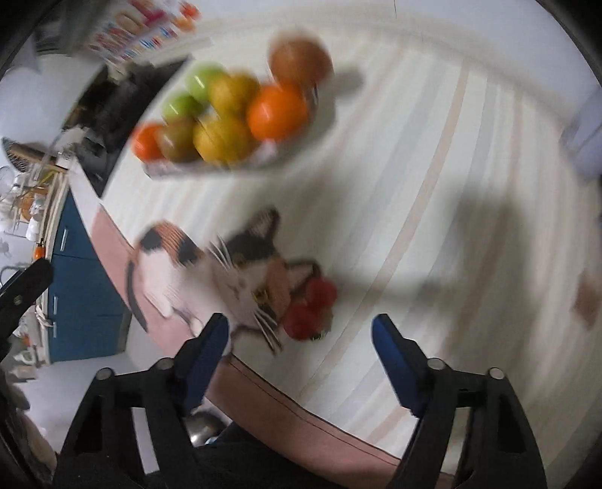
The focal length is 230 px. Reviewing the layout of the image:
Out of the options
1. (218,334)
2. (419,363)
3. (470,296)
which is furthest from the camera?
(470,296)

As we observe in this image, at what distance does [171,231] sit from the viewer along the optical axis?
27.5cm

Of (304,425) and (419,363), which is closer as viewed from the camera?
(419,363)

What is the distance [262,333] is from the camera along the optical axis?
220mm

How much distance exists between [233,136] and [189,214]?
4.71 inches

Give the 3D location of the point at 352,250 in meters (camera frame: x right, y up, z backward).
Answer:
(0.047, 0.005, -0.204)

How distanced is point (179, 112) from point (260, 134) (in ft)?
0.526

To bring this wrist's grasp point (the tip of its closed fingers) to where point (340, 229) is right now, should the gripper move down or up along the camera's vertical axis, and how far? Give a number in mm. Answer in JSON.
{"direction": "up", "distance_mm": 61}

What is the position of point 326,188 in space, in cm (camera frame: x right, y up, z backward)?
(2.6, 6.5, -21.9)

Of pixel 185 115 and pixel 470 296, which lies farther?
pixel 185 115

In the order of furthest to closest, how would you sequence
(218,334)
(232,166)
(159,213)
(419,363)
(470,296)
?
1. (159,213)
2. (232,166)
3. (470,296)
4. (218,334)
5. (419,363)

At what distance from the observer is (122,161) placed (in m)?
0.363

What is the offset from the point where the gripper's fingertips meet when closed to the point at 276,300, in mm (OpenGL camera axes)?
(-23, -6, -90)

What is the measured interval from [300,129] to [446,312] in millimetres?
215

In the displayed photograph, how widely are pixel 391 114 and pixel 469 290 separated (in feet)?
0.645

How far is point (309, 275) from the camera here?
0.213 meters

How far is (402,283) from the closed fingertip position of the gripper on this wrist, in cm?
10.7

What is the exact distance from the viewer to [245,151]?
21.8 cm

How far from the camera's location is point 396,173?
20.0 cm

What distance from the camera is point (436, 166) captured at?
0.617 ft

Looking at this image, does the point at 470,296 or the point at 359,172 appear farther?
the point at 359,172

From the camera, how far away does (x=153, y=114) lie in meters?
0.353

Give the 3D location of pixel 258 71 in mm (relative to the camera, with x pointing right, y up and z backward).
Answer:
(-64, 287, -276)

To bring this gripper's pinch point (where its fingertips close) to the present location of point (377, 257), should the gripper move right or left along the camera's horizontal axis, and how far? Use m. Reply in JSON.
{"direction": "right", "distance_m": 0.068}

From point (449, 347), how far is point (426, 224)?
4.48 inches

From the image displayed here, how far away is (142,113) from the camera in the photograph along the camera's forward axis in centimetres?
37.3

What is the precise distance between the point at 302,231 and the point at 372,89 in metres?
0.195
